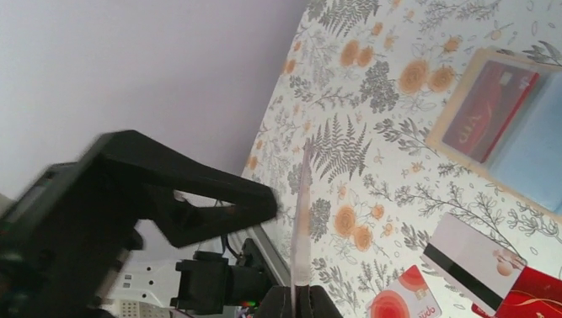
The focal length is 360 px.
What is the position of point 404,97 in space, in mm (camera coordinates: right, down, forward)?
(146, -73, 427)

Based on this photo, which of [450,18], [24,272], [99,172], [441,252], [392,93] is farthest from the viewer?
[392,93]

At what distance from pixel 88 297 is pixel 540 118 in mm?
327

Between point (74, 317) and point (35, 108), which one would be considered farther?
point (35, 108)

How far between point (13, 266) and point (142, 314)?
0.850m

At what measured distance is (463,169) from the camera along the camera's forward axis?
337 millimetres

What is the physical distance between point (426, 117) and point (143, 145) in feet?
1.041

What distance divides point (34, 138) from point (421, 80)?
0.655 m

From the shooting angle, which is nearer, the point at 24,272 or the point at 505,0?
the point at 24,272

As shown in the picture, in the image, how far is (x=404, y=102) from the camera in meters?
0.425

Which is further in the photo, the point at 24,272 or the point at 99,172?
the point at 99,172

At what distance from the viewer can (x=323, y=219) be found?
502mm

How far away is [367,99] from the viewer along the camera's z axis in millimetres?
482

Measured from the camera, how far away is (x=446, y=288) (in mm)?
322

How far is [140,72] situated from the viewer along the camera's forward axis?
2.250 feet

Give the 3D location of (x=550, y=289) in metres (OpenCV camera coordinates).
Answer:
(0.199, 0.096, 0.252)

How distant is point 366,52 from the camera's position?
1.669 feet

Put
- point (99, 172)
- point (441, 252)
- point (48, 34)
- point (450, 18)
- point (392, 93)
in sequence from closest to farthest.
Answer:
point (99, 172)
point (441, 252)
point (450, 18)
point (392, 93)
point (48, 34)

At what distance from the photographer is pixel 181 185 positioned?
15.8 cm

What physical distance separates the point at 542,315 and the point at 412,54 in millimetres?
302

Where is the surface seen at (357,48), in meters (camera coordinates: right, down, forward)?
(0.112, -0.161, 0.529)

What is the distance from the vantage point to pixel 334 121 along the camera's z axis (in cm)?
53.6

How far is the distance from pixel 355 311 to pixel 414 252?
0.354 feet
